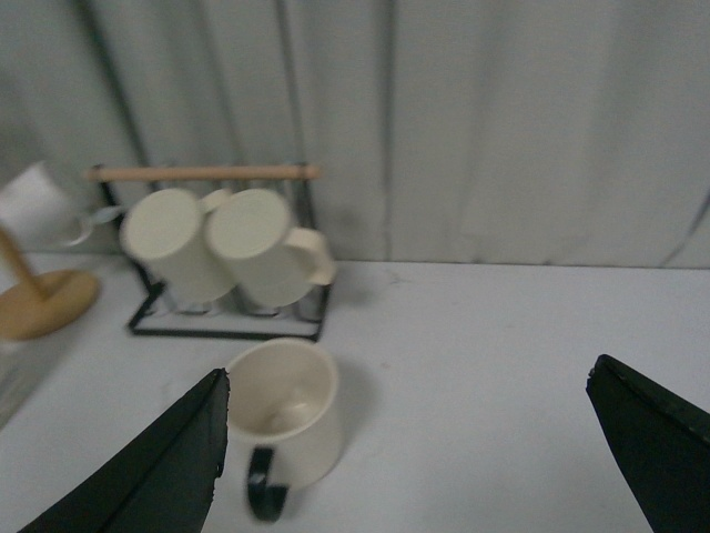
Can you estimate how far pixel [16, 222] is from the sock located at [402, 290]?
Sock not visible
Quick check: how far is pixel [43, 32] from pixel [150, 44]?
10.6 cm
Tell me the distance between the camera and pixel [424, 187].
48.8 cm
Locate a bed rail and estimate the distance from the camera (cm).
Not in this picture
